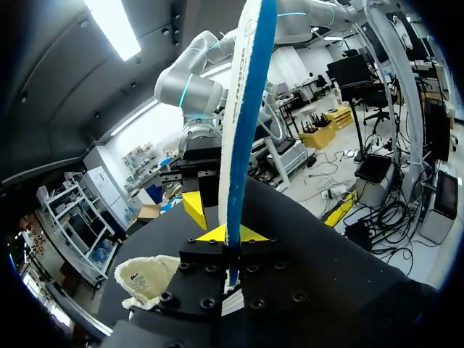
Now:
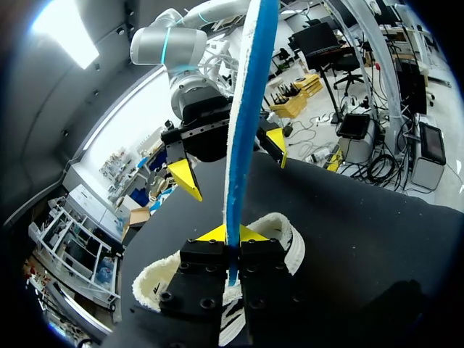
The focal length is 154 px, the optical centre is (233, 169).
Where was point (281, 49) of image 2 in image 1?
[319, 76]
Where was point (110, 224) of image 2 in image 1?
[120, 211]
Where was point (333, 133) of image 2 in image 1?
[353, 171]
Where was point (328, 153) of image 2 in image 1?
[345, 191]
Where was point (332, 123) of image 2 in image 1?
[355, 160]
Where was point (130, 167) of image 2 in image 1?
[152, 163]
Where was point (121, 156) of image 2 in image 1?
[146, 151]
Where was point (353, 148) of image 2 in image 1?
[368, 190]
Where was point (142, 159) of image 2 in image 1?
[166, 159]
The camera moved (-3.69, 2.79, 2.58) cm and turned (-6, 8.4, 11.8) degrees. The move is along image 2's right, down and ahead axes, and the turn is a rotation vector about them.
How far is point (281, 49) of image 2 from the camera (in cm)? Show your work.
In image 1: (319, 76)
Lens distortion: too large to triangulate
Estimated depth ≈ 471.2 cm
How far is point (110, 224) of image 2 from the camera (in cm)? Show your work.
In image 1: (120, 211)
Lens distortion: too large to triangulate
Estimated depth ≈ 277.4 cm
